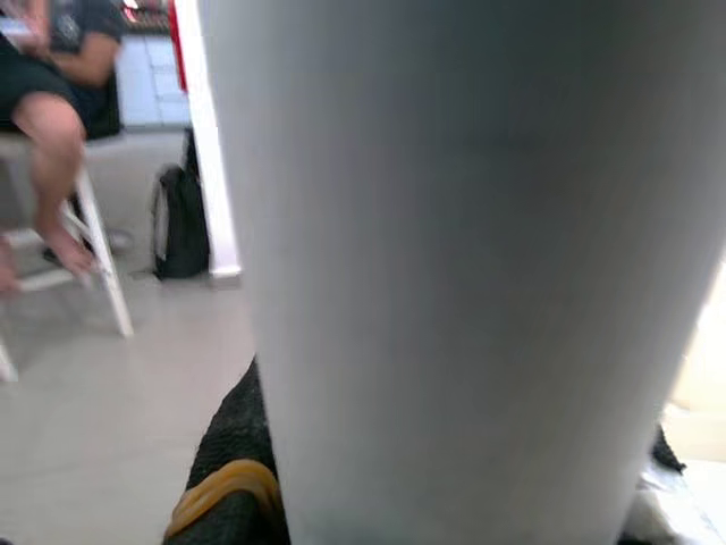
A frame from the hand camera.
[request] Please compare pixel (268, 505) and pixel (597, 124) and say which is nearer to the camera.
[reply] Pixel (597, 124)
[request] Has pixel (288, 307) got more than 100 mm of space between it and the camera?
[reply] No
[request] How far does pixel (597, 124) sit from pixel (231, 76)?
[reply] 36 mm
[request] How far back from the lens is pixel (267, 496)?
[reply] 67 mm
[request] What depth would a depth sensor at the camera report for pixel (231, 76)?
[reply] 49 mm
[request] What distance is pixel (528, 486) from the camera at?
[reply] 55 mm
